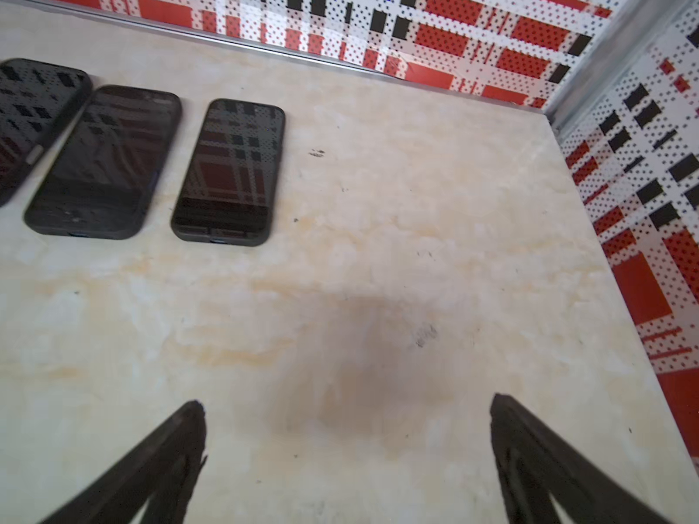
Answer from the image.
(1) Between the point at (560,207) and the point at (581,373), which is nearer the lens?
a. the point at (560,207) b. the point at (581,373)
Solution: b
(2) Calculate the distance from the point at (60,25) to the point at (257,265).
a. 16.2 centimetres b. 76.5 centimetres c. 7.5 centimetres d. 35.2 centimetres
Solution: d
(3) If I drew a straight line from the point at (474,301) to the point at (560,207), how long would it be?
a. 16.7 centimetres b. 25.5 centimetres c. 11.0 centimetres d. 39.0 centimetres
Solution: a
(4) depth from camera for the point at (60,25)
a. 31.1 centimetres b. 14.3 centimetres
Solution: a
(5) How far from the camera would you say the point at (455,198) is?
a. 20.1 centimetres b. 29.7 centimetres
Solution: b
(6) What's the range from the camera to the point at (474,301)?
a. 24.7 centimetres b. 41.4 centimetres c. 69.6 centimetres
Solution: a
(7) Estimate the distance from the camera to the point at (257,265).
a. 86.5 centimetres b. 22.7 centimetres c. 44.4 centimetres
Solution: b
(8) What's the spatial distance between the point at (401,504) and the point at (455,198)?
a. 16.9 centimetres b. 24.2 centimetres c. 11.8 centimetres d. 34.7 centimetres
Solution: b
